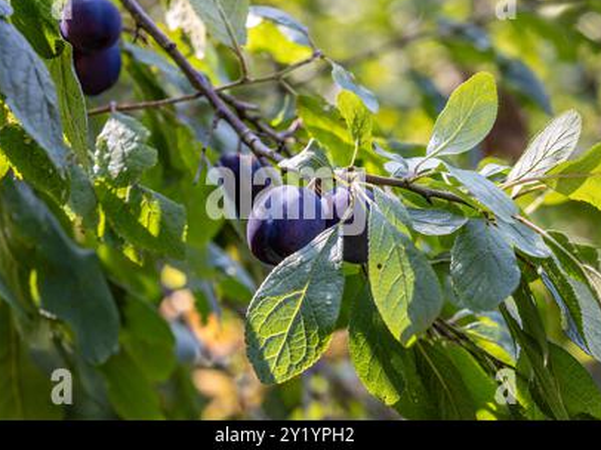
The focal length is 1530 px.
measured depth of the plum at [284, 222]: 59.8 cm
the green leaf underside at [21, 80] distance from viewpoint: 51.2 cm
the cluster of plum at [299, 227] compared to the plum tree branch at [199, 93], nearer: the cluster of plum
direct distance the cluster of plum at [299, 227]–the plum tree branch at [199, 93]: 14.4 cm
depth reading for the point at [141, 327]: 86.8 cm
closest between the point at [39, 363] and the point at [487, 286]: the point at [487, 286]
